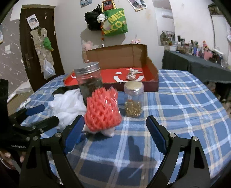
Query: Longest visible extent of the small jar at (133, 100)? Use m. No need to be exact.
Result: ~0.09m.
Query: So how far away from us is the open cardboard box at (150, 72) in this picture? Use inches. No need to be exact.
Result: ~14in.
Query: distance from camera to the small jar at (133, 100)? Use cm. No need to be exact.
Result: ~18cm.
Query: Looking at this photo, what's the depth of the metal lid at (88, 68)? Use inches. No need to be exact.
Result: ~6in.
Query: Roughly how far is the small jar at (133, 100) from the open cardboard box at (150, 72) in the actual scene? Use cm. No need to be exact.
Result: ~23cm.
